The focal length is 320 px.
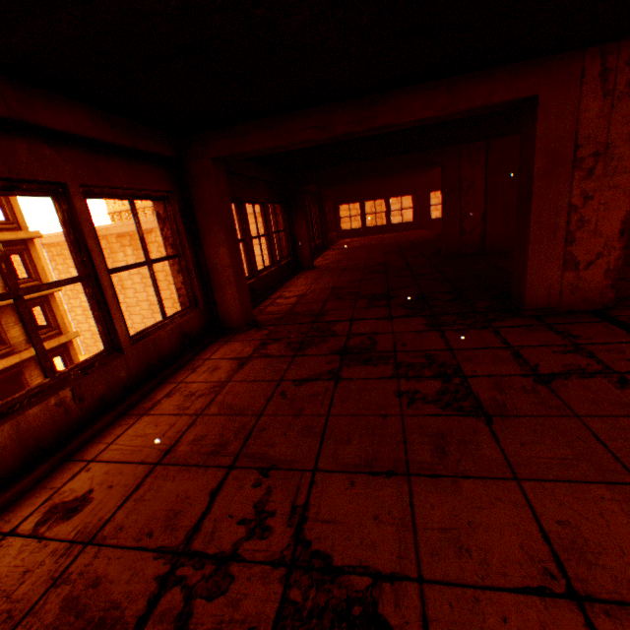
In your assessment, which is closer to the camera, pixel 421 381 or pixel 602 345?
pixel 421 381

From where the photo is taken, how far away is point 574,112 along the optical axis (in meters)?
3.17

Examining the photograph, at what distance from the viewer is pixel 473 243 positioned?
8281mm

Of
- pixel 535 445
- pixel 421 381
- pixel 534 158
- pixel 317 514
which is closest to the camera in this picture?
pixel 317 514

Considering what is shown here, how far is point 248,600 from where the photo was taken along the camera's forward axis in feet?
4.28

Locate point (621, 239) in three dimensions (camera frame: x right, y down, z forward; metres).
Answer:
(3.34, -0.82, 3.43)

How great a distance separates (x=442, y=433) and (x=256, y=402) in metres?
1.52

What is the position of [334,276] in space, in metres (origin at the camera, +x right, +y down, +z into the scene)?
(0.48, -0.98, 7.92)

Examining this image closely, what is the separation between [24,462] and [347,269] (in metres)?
7.42

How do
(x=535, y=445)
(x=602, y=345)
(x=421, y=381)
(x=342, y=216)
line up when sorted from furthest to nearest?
(x=342, y=216)
(x=602, y=345)
(x=421, y=381)
(x=535, y=445)

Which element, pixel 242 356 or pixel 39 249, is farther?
pixel 39 249

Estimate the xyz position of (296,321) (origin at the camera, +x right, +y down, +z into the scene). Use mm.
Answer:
(-278, 98, 4801)

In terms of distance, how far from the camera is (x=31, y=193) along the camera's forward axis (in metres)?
2.43

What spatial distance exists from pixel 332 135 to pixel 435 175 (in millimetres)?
15337

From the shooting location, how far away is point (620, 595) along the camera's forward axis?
1163mm

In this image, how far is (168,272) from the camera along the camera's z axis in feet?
145

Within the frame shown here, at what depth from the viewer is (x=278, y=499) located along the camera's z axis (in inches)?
69.4

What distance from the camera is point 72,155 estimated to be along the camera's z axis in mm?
2693

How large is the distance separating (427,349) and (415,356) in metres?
0.20

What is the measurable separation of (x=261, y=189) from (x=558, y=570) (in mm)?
7243

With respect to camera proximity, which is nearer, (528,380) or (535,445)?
(535,445)

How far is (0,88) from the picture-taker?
6.86 ft

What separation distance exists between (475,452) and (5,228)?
22.8 meters
